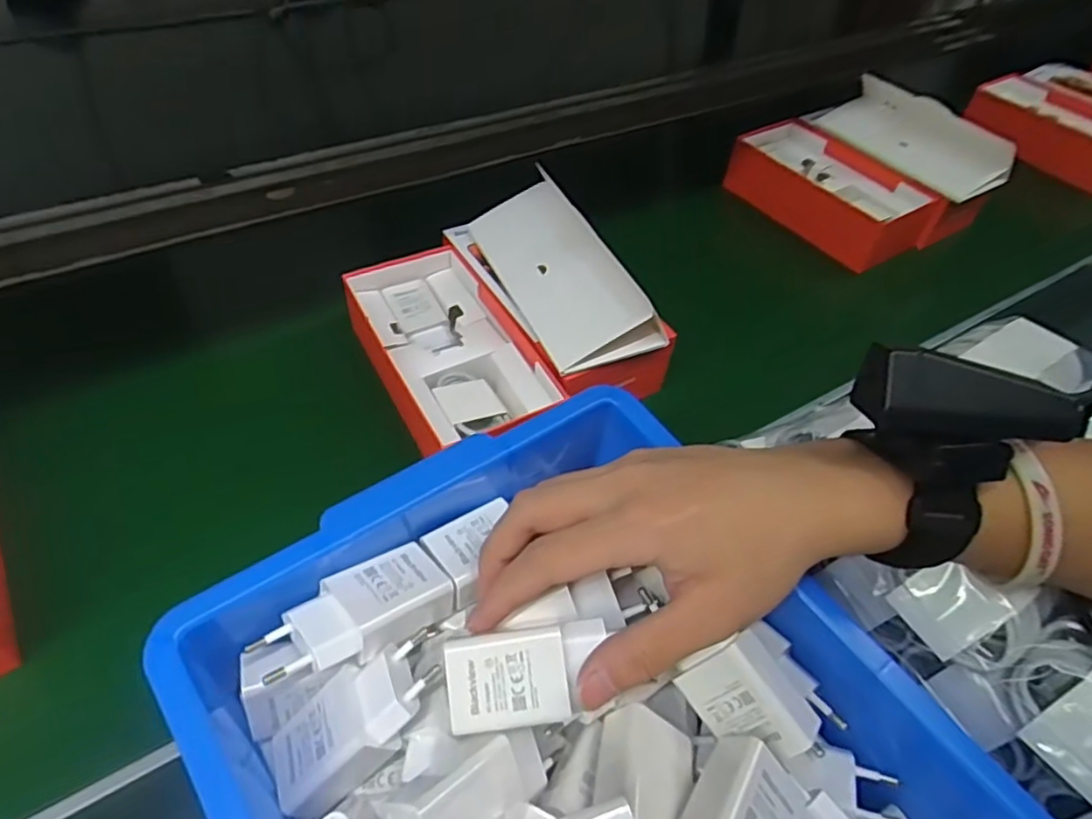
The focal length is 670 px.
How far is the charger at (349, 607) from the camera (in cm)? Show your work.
Edges: (246, 654), (443, 571)
Real size ≈ 9.3 cm
Size in the image = √((443 - 246)² + (654 - 571)²) = 214 px
Depth = focal length · real size / size in the image = 670 · 9.3 / 214 = 29.1 cm
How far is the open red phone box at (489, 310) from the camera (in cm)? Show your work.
Edges: (389, 397), (624, 266)
Real size ≈ 18.9 cm
Size in the image = √((624 - 389)² + (397 - 266)²) = 269 px
Depth = focal length · real size / size in the image = 670 · 18.9 / 269 = 47.1 cm
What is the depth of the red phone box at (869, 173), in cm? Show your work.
Edges: (723, 184), (1016, 148)
Real size ≈ 28.2 cm
Size in the image = √((1016 - 723)² + (184 - 148)²) = 295 px
Depth = focal length · real size / size in the image = 670 · 28.2 / 295 = 64.0 cm
